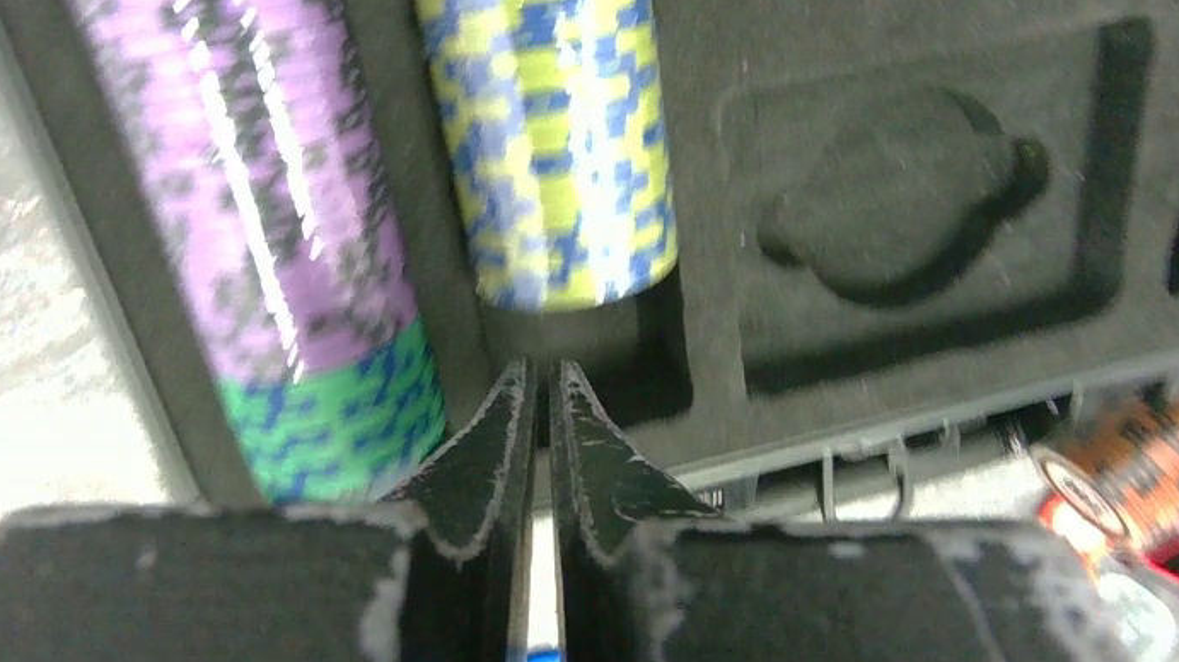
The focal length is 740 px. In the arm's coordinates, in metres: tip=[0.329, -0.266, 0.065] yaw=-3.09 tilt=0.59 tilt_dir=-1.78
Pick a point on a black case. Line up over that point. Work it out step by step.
Black case: pixel (959, 60)
Spot straight below the gripper: (531, 347)
Error right in the image ≈ 0.089 m
Error up in the image ≈ 0.060 m
Image right, in the arm's axes = (cos(yaw), sin(yaw)) = (cos(-3.09), sin(-3.09)) = (-0.999, -0.052)
Image up, in the arm's axes = (-sin(yaw), cos(yaw)) = (0.052, -0.999)
Move = error right × image right + error up × image up = 0.089 × (-0.999, -0.052) + 0.060 × (0.052, -0.999) = (-0.086, -0.065) m
Goal = tip + move = (0.329, -0.266) + (-0.086, -0.065) = (0.243, -0.331) m
Distance to move = √((-0.086)² + (-0.065)²) = 0.108 m
Lined up already (within 0.02 m)? 0.108 ≥ 0.02, so no
